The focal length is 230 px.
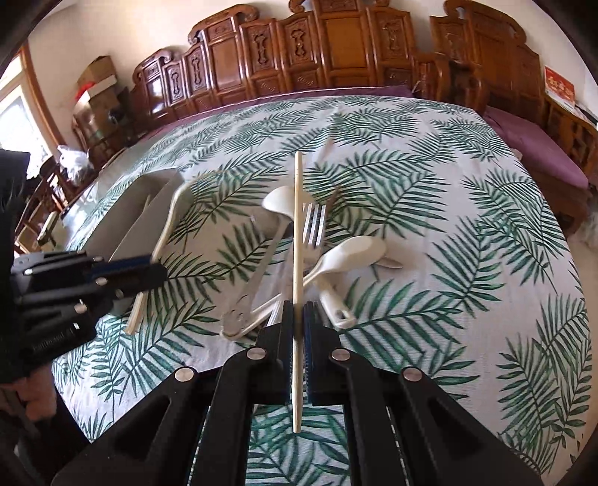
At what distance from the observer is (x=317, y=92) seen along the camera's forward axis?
0.90 meters

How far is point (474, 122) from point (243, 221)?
51.5 cm

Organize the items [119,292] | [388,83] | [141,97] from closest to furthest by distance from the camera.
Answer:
[119,292] → [388,83] → [141,97]

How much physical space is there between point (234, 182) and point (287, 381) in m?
0.29

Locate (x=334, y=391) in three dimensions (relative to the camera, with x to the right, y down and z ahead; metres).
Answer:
(0.012, 0.046, 0.065)

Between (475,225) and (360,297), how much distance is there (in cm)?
14.8

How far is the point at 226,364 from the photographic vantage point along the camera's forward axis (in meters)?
0.07

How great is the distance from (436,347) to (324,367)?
0.354ft

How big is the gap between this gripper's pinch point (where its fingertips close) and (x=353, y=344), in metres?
0.05

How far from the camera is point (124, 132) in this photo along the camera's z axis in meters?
1.27

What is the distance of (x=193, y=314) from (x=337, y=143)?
0.30 metres

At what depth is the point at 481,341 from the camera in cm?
12.2

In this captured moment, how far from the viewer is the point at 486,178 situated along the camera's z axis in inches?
8.68

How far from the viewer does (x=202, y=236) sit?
24.9 cm

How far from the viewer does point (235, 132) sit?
0.45 meters

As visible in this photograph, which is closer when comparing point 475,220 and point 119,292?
point 119,292

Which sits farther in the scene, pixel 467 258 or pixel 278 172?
pixel 278 172

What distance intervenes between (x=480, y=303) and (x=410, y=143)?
0.26 m

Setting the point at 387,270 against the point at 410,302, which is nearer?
the point at 410,302

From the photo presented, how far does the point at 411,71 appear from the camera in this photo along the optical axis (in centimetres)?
75.7

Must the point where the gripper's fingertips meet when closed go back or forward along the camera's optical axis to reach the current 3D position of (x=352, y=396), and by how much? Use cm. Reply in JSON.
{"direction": "back", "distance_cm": 7.1}

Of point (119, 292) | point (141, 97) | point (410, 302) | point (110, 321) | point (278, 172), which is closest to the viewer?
point (119, 292)

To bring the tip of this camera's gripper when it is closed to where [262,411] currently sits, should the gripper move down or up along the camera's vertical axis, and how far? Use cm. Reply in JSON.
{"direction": "down", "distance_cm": 7.3}

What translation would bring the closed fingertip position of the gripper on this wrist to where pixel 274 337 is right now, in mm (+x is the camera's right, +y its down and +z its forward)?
(-11, -1, -38)

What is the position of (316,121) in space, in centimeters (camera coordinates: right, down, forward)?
(3.6, -25.5, 39.6)

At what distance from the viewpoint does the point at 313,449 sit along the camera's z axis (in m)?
0.11

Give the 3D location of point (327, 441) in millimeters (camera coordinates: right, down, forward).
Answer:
(19, 121, 109)
